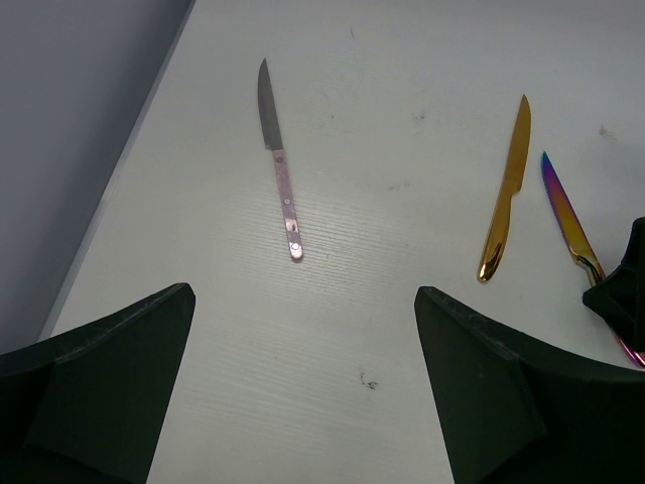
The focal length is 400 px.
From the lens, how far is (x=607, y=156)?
396mm

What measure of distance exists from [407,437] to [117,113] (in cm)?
42.9

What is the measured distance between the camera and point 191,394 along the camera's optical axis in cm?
33.0

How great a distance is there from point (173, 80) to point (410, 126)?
0.261m

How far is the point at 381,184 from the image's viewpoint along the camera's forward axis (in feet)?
1.273

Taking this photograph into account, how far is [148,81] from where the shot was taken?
44.5cm

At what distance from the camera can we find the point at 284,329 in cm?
34.6

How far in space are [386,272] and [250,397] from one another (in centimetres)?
16.1

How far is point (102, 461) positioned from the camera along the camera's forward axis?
8.9 cm

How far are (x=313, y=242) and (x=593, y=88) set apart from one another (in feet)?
1.146

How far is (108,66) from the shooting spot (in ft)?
1.312

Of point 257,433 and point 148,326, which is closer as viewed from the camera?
point 148,326

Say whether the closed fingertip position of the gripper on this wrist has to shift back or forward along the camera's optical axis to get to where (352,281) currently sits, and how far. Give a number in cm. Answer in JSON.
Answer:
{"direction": "forward", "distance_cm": 20.9}

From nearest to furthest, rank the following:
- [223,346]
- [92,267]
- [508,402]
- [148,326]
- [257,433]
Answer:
[508,402]
[148,326]
[257,433]
[223,346]
[92,267]

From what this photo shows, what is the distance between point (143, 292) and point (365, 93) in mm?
301

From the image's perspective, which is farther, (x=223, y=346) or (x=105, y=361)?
(x=223, y=346)

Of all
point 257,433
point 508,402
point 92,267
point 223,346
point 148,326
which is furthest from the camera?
point 92,267

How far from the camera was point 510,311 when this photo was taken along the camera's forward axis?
349 millimetres

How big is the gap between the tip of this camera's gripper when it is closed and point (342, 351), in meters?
0.205

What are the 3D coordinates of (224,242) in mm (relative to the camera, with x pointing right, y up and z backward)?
(-89, 6, -371)

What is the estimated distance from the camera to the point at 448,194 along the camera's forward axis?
38.5cm

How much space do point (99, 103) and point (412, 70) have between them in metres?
0.333

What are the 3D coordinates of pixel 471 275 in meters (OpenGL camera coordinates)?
(0.139, -0.025, -0.359)

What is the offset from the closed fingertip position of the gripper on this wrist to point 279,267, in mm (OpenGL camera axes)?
(-30, -1, -213)

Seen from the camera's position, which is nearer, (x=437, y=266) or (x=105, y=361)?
(x=105, y=361)

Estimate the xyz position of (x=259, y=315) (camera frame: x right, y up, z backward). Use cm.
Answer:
(-5.3, -5.9, -35.0)

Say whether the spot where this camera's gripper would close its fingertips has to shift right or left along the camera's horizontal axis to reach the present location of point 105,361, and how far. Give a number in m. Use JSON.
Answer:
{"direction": "left", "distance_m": 0.044}
